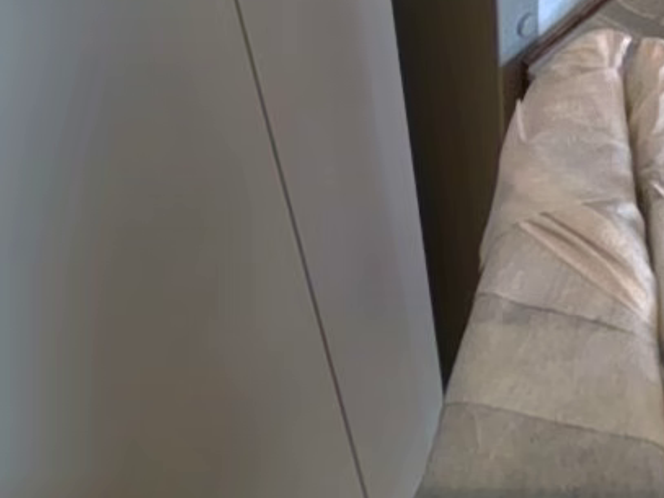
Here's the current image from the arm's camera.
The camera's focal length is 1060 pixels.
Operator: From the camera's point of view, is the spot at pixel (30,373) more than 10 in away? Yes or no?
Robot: Yes.
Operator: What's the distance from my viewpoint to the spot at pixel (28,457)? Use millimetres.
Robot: ~390 mm.
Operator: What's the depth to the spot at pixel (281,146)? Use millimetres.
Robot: ~396 mm.
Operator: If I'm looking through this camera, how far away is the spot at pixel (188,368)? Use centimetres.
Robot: ~42.9 cm.
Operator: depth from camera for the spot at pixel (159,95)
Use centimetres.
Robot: ~34.0 cm.
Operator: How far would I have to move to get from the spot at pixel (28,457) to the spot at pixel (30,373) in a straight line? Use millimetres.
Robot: ~38 mm.
